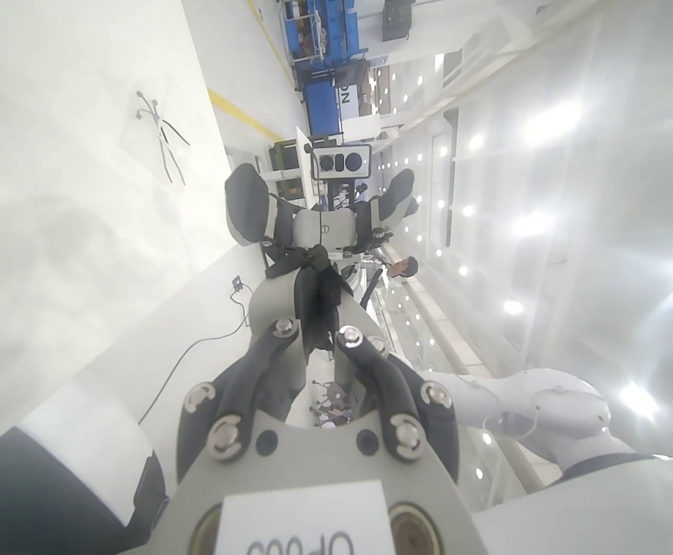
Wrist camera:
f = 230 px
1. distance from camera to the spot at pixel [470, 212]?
16.9 feet
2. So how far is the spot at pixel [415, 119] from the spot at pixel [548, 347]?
18.6 feet
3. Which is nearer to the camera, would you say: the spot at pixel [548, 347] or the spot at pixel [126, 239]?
The spot at pixel [126, 239]
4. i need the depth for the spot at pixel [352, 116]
17.9 feet
